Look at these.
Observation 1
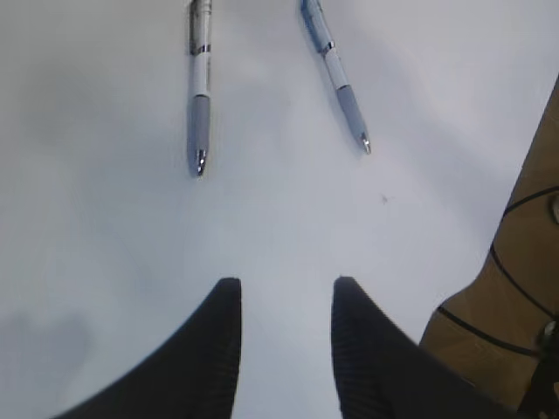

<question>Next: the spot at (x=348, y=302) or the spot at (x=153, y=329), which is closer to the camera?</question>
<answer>spot at (x=348, y=302)</answer>
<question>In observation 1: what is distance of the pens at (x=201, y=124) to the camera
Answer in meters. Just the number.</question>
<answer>0.291</answer>
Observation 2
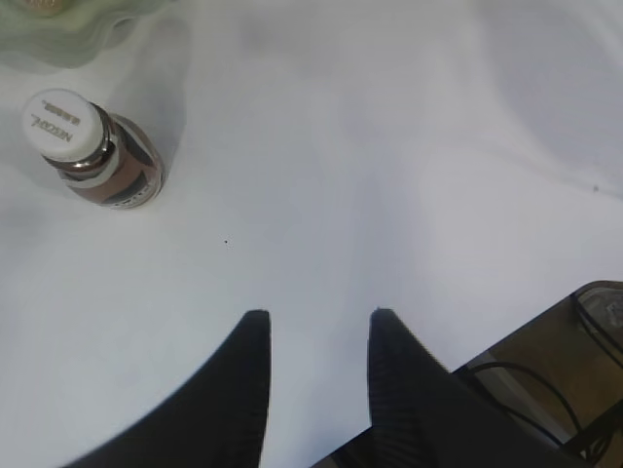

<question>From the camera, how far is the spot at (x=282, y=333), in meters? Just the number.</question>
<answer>0.396</answer>
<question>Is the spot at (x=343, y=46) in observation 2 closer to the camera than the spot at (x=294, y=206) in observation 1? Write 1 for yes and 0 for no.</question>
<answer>0</answer>
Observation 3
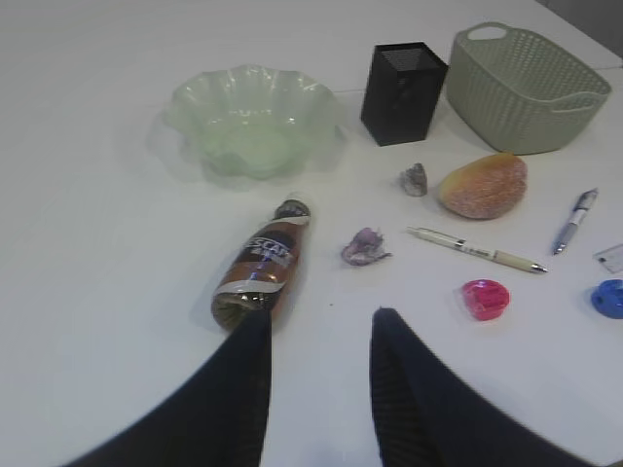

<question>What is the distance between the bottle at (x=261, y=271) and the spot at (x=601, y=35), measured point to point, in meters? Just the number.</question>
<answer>1.421</answer>
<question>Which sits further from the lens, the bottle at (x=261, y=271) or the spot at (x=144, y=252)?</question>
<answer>spot at (x=144, y=252)</answer>
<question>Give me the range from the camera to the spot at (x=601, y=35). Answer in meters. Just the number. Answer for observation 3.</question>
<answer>1.376</answer>
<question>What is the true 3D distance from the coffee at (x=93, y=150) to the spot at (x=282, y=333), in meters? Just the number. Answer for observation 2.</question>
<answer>0.222</answer>
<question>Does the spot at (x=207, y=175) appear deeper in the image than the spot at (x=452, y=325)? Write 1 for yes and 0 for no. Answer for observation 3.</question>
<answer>1</answer>
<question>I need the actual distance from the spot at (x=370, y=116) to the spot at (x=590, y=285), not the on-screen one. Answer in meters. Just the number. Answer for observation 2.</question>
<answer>0.260</answer>
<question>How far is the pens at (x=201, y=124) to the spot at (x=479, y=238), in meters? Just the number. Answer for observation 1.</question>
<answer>0.236</answer>
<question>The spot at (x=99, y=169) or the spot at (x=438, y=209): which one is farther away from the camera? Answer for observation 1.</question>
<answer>spot at (x=438, y=209)</answer>
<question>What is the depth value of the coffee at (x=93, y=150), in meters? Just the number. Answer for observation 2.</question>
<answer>0.234</answer>
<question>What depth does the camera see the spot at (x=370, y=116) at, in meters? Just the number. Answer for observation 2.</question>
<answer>0.420</answer>
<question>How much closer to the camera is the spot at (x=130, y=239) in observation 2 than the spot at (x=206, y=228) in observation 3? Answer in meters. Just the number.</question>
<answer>0.138</answer>
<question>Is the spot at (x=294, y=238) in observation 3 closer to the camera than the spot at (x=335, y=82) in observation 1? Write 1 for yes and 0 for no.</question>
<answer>0</answer>
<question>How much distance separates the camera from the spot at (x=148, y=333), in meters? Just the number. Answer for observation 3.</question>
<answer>0.421</answer>
